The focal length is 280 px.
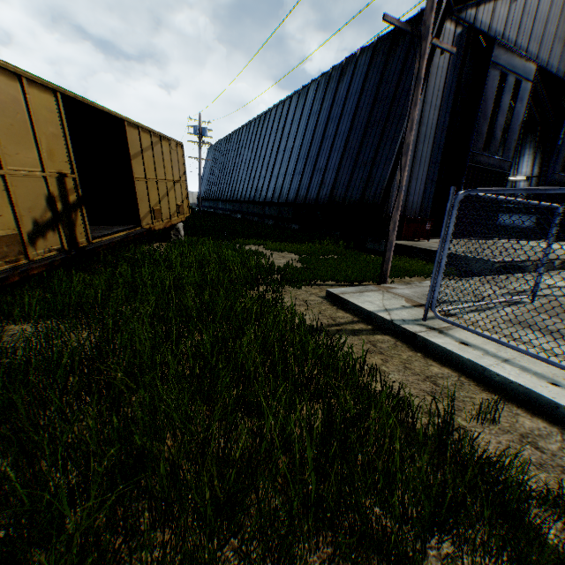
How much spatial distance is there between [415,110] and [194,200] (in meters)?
70.9

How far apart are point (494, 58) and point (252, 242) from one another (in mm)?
16549

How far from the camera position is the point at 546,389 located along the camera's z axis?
3123 mm

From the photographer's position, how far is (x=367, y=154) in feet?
50.8

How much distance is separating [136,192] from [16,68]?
13.3 ft

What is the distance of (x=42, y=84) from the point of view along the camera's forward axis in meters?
5.25

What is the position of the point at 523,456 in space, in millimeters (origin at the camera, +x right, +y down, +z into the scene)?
(2064, 1496, 2424)

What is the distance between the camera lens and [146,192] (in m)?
9.51

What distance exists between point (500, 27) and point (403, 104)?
7650 millimetres

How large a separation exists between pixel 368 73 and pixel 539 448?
19777 mm

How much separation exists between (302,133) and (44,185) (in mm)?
20571

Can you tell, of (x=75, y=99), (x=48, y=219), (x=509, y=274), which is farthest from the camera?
(x=509, y=274)

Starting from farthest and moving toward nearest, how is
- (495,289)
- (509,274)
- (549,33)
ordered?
(549,33) > (509,274) > (495,289)

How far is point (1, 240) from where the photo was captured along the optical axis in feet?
14.6

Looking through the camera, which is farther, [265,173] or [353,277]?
[265,173]

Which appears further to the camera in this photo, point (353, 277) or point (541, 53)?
point (541, 53)

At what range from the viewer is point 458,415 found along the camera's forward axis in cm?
288

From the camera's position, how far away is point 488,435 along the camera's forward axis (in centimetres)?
263

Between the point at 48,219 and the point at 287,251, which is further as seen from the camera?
the point at 287,251

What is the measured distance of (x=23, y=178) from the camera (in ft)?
16.2

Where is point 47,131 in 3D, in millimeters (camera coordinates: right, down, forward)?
(-4528, -2897, 5438)

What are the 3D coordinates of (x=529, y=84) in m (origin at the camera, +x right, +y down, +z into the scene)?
(14.94, -12.00, 17.11)

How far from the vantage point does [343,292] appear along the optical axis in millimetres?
6242
